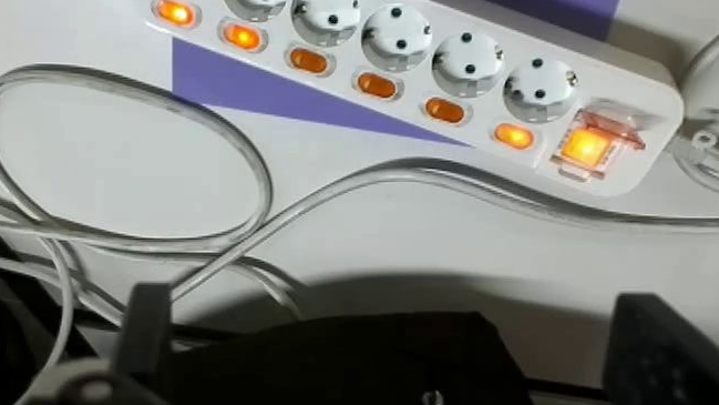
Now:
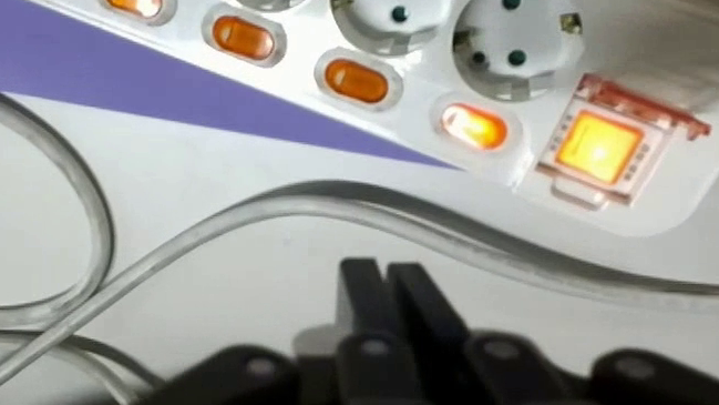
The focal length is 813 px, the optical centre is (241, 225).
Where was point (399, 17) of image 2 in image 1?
[470, 70]
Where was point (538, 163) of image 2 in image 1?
[552, 156]
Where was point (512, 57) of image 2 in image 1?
[537, 93]
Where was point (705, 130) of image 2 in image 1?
[642, 146]
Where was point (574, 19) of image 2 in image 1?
[573, 75]
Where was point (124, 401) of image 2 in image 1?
[278, 297]
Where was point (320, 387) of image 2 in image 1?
on the gripper
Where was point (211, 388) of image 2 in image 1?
on the gripper
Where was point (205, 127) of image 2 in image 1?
[338, 125]
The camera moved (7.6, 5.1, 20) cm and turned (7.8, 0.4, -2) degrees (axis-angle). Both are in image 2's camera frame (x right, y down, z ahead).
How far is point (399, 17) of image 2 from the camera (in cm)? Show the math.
In image 1: (470, 70)
Lens distortion: small
Corrected for the turn = (470, 70) rotated by (-7.8, -0.4, 2) degrees = (464, 190)
Disparity in y = 190 − 17 = 173 px
Pixels from centre = 190 − 225 = -35 px
Depth = (focal length × move down − pixels from centre × move ahead) / disparity = (813 × 5.1 − (-35) × 20) / 173 = (4146.3 − (-700)) / 173 = 4846.3 / 173 = 28.0 cm
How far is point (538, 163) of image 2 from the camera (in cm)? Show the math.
In image 1: (552, 156)
Lens distortion: small
Corrected for the turn = (552, 156) rotated by (-7.8, -0.4, 2) degrees = (545, 278)
Disparity in y = 278 − 163 = 115 px
Pixels from centre = 278 − 225 = 53 px
Depth = (focal length × move down − pixels from centre × move ahead) / disparity = (813 × 5.1 − 53 × 20) / 115 = (4146.3 − 1060) / 115 = 3086.3 / 115 = 26.8 cm
